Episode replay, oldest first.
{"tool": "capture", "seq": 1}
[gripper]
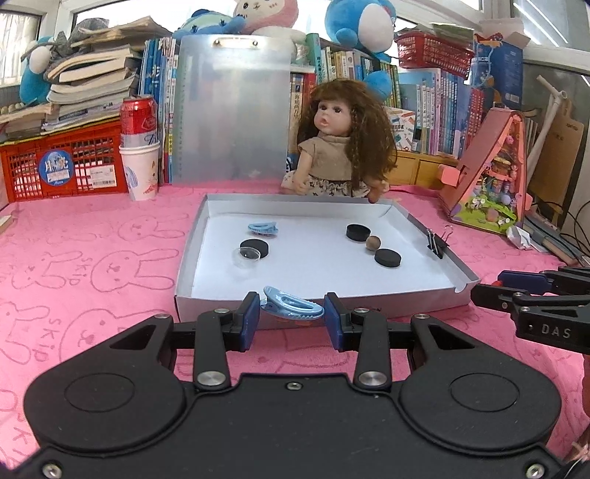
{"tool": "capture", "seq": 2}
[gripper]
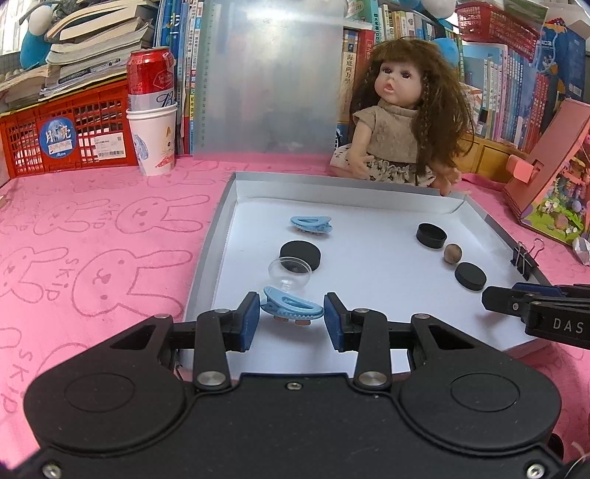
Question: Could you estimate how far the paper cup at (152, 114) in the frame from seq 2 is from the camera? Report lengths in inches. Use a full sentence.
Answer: The paper cup at (152, 114) in the frame from seq 2 sits 11.9 inches from the camera.

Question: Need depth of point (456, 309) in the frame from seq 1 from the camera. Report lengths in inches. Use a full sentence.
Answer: The camera is separated from point (456, 309) in the frame from seq 1 by 10.0 inches.

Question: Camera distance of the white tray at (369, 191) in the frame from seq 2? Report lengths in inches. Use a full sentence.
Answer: The camera is separated from the white tray at (369, 191) in the frame from seq 2 by 12.0 inches.

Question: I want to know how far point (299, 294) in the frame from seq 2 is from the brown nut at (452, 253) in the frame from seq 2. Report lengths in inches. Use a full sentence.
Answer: Measured point to point, point (299, 294) in the frame from seq 2 and the brown nut at (452, 253) in the frame from seq 2 are 6.1 inches apart.

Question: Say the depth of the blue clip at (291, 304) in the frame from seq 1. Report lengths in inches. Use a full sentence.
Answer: From the lens, the blue clip at (291, 304) in the frame from seq 1 is about 6.2 inches away.

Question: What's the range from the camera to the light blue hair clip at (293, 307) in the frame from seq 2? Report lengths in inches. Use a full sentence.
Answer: Seen from the camera, the light blue hair clip at (293, 307) in the frame from seq 2 lies at a depth of 6.1 inches.

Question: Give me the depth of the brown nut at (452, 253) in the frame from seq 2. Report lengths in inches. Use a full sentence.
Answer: The distance between the lens and the brown nut at (452, 253) in the frame from seq 2 is 9.2 inches.

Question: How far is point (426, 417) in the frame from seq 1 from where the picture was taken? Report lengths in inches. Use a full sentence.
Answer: The camera sees point (426, 417) in the frame from seq 1 at a depth of 1.7 inches.

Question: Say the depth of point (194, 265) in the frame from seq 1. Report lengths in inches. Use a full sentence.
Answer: Point (194, 265) in the frame from seq 1 appears at a camera distance of 10.7 inches.

